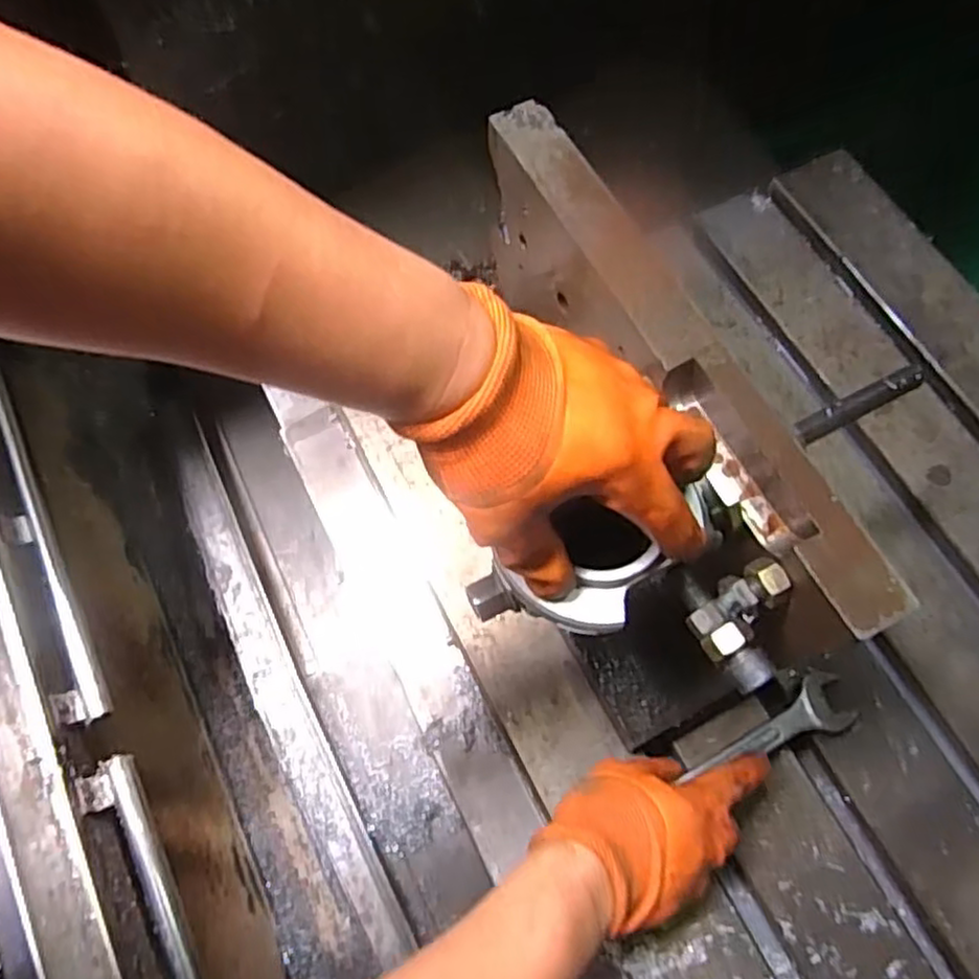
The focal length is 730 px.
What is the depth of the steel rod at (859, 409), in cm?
46.3
